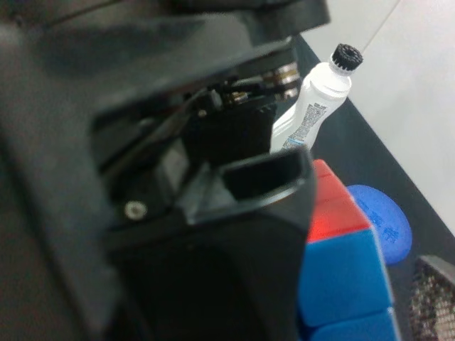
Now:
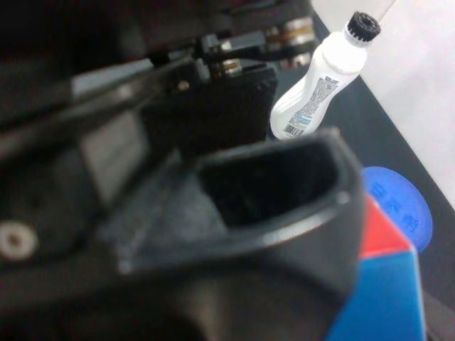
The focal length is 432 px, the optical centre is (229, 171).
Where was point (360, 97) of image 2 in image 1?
[350, 120]
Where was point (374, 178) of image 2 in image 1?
[357, 195]
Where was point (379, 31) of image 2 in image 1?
[361, 61]
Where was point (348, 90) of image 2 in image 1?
[338, 114]
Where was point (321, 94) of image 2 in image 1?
[311, 119]
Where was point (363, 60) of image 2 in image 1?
[348, 87]
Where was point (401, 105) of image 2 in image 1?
[389, 126]
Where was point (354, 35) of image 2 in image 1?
[338, 65]
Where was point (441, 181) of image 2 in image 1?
[430, 197]
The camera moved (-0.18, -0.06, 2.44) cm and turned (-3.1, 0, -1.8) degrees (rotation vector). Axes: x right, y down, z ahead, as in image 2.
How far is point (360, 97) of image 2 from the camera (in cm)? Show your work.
Match in image 1: (350, 120)
Lens distortion: small
Corrected for the turn = (350, 120) rotated by (3.1, 0, 1.8) degrees = (353, 100)
Parallax in x = 353 - 360 = -7 px, too small to triangulate
Depth by eye ~ 54.3 cm
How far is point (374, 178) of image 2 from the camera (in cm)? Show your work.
Match in image 1: (357, 195)
Lens distortion: small
Corrected for the turn = (357, 195) rotated by (3.1, 0, 1.8) degrees = (356, 176)
Parallax in x = 356 - 374 = -18 px
Pixels from centre = 356 - 229 = 127 px
Depth = (focal length * move right - pixels from centre * move ahead) / parallax = (432 * (-0.18) - 127 * 2.44) / (-18) = (-77.76 - 309.88) / (-18) = -387.64 / (-18) = 21.5 cm
